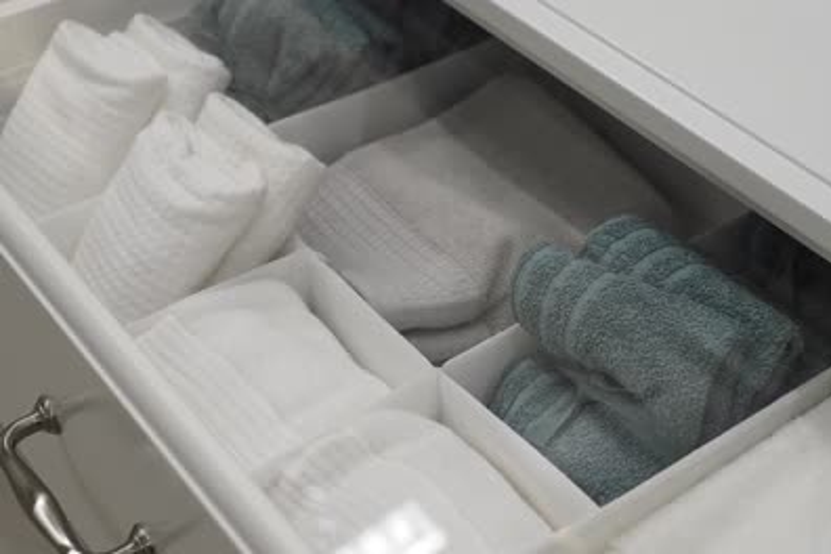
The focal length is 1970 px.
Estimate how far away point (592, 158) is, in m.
1.53
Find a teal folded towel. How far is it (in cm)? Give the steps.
Location: (645, 345)
Edges: (517, 271), (752, 410)
Size in pixels = √((752 - 517)² + (410 - 271)²) = 273 px
True size ≈ 18.0 cm
Distance from the camera = focal length × true size / size in pixels = 1970 × 18.0 / 273 = 129.9 cm
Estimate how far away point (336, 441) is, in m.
1.27
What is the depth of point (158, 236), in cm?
140.6
